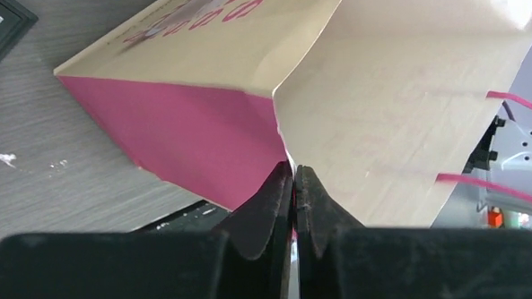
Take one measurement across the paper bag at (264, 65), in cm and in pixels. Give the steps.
Actual size ≈ 34.6 cm
Edges: (61, 65), (519, 65)
Size in the image = 519 - 61 = 458 px
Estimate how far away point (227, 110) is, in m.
0.144
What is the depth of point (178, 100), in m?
0.168
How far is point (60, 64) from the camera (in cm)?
31.0
